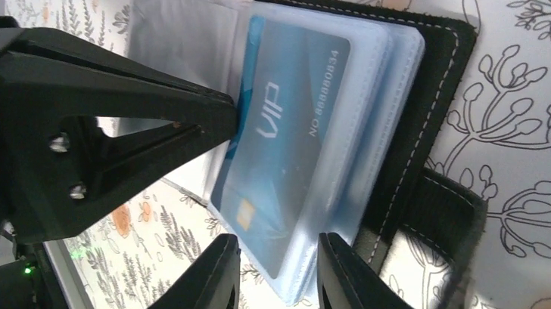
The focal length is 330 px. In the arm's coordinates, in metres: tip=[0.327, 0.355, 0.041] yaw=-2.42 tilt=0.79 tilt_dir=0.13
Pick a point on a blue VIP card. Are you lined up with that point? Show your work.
Blue VIP card: pixel (295, 59)
Where the gripper would land if lowered straight down: (315, 234)
Gap right in the picture ~ -0.006 m
Gap up in the picture ~ 0.058 m
Picture right, in the arm's axes = (cos(yaw), sin(yaw)) = (cos(-2.42), sin(-2.42)) = (-0.751, -0.661)
Picture up, in the arm's axes = (-sin(yaw), cos(yaw)) = (0.661, -0.751)
Move = gap right * picture right + gap up * picture up = -0.006 * (-0.751, -0.661) + 0.058 * (0.661, -0.751) = (0.043, -0.040) m
Target = tip + move = (0.327, 0.355) + (0.043, -0.040) = (0.370, 0.315) m
Distance to move = sqrt(0.043**2 + (-0.040)**2) = 0.059 m
Lined up (within 0.02 m)? 0.059 >= 0.02, so no
